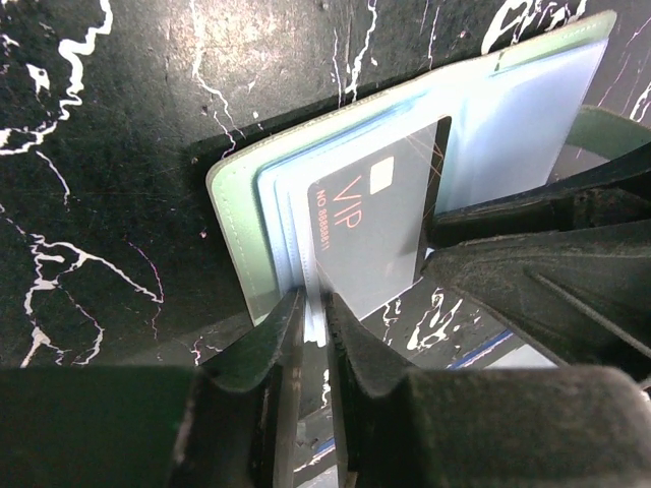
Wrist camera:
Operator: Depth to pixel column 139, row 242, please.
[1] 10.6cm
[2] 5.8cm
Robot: [1] 10.6cm
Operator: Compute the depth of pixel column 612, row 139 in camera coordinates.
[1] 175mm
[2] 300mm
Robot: [1] 175mm
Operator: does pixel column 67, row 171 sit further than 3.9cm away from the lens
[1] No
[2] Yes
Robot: [2] Yes
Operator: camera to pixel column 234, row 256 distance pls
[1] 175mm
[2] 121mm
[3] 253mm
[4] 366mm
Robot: [2] 121mm
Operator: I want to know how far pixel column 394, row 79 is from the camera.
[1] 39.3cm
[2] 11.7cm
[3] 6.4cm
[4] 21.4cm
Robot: [2] 11.7cm
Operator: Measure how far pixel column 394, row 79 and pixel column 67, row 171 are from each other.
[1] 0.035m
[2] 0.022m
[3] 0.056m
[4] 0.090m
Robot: [4] 0.090m
